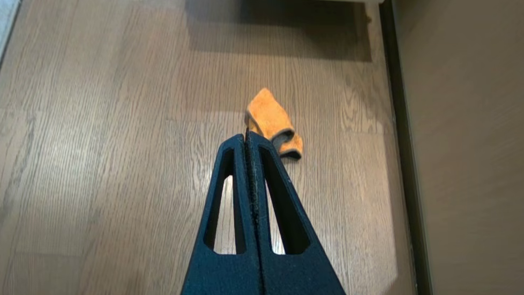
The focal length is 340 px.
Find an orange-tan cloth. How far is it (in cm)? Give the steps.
Pixel: (270, 123)
Edges: (252, 100), (296, 158)
Span in the image = sqrt((296 - 252)^2 + (158 - 100)^2) = 73 px
True span ≈ 15.7 cm
Depth = focal length * true span / span in the image = 340 * 15.7 / 73 = 73.1 cm
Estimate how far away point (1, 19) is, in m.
0.826
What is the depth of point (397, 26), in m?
0.773
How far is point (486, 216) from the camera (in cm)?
49.4
